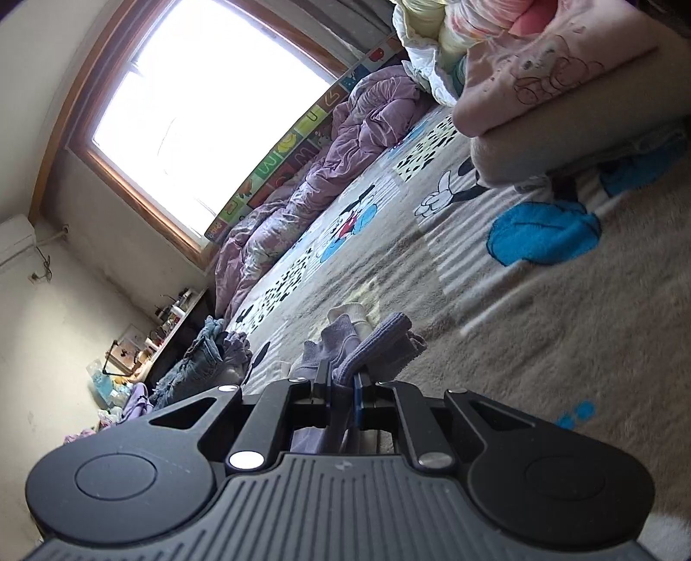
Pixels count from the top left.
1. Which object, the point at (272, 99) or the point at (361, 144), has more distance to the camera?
the point at (272, 99)
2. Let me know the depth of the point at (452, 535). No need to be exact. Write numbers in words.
four centimetres
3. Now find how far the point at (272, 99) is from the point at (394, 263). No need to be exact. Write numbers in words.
one hundred sixty-two centimetres
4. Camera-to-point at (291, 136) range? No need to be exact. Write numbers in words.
one hundred fifty-eight centimetres
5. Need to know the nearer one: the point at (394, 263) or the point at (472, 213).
the point at (472, 213)
